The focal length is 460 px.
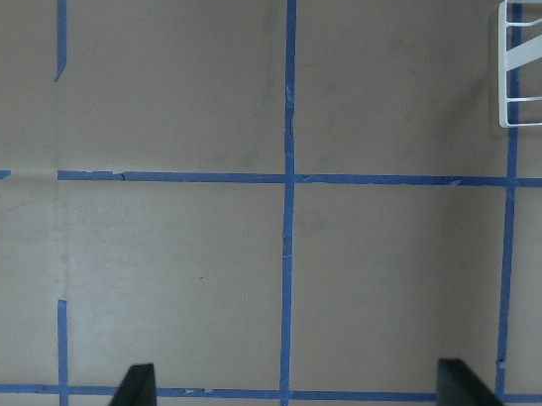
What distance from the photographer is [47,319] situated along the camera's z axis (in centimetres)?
49.6

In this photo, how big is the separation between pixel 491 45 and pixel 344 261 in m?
0.276

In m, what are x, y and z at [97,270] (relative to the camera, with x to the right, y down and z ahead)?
(-0.188, 0.074, 0.493)

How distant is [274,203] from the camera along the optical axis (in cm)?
49.0

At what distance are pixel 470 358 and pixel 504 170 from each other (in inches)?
8.17

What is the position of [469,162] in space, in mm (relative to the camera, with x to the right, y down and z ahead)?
(210, -43, 490)

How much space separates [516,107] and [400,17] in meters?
0.155

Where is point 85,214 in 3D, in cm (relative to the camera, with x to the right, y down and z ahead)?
(-19.9, 1.2, 48.9)

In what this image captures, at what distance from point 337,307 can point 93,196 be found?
288 mm

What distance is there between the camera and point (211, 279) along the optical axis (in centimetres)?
49.5

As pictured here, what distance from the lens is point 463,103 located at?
0.486 metres

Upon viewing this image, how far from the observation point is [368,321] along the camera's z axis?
1.639 feet

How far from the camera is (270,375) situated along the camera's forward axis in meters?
0.502

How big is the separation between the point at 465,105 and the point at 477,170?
0.070m

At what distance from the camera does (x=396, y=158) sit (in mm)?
489

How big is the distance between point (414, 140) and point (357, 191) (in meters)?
0.081

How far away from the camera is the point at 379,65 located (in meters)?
0.483

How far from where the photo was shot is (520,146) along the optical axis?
490 millimetres
